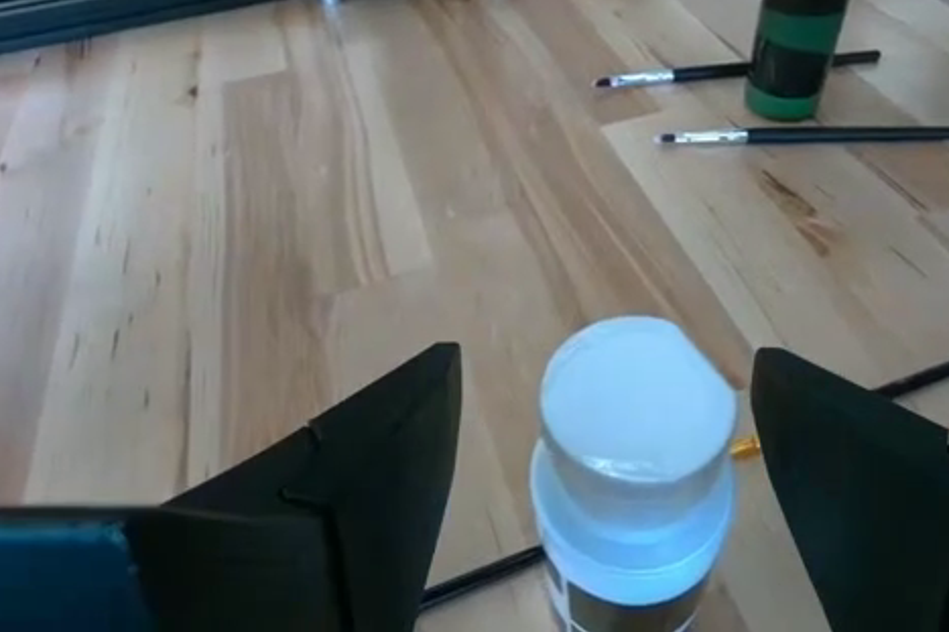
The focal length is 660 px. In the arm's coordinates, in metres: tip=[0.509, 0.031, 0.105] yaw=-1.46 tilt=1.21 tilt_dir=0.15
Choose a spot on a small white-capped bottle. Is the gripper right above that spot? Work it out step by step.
Small white-capped bottle: at (635, 456)
Going straight down, the gripper lands at: (613, 388)
Gap right in the picture ≈ 0.002 m
Gap up in the picture ≈ -0.021 m
Picture right, in the arm's axes = (cos(yaw), sin(yaw)) = (cos(-1.46), sin(-1.46)) = (0.111, -0.994)
Picture up, in the arm's axes = (-sin(yaw), cos(yaw)) = (0.994, 0.111)
Move = gap right × picture right + gap up × picture up = 0.002 × (0.111, -0.994) + (-0.021) × (0.994, 0.111) = (-0.021, -0.004) m
New position = tip + move = (0.509, 0.031) + (-0.021, -0.004) = (0.488, 0.027) m
Distance to move = √((-0.021)² + (-0.004)²) = 0.021 m
Lined up (within 0.02 m)? 0.021 ≥ 0.02, so no
